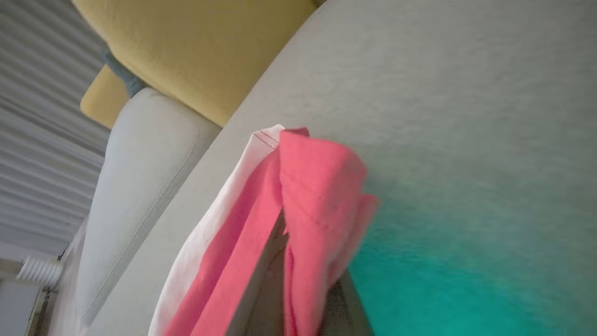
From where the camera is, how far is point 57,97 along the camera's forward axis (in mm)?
2509

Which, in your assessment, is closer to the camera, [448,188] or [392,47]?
[448,188]

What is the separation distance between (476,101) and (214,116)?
47.1 centimetres

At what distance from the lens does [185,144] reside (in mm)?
508

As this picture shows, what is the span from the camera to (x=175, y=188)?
0.481 m

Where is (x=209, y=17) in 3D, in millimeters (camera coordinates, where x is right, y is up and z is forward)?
(-139, 263, 350)

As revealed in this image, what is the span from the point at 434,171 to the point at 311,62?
7.47 inches

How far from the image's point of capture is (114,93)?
2079 mm

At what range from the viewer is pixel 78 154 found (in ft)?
9.137

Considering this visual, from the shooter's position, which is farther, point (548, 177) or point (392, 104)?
point (392, 104)

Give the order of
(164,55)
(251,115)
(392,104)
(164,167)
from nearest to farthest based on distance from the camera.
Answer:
(392,104), (251,115), (164,55), (164,167)

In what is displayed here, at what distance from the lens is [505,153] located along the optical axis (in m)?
0.095

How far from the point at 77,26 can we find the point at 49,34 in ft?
0.953

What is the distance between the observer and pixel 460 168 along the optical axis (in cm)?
10.4

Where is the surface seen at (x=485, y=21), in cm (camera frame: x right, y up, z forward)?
(11.1, 9.9, 13.1)

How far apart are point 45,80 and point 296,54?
12.081 ft

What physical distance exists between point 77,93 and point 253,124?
142.78 inches

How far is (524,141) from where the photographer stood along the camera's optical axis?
0.092m

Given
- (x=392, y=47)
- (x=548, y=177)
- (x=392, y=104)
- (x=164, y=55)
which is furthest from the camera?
(x=164, y=55)

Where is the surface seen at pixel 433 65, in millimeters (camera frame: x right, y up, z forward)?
(83, 75, 140)

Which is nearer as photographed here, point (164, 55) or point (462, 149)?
point (462, 149)

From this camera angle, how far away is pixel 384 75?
16.1 cm

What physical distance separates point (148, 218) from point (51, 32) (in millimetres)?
3450
